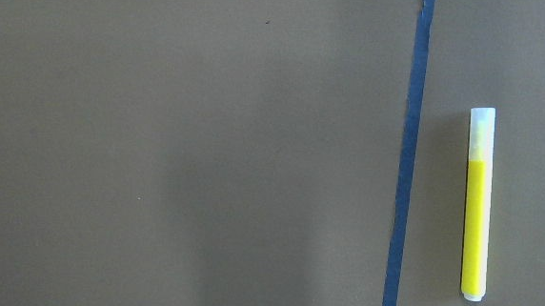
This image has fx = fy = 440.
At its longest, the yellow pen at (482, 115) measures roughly thirteen centimetres.
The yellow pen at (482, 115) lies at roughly twenty-nine centimetres from the camera.
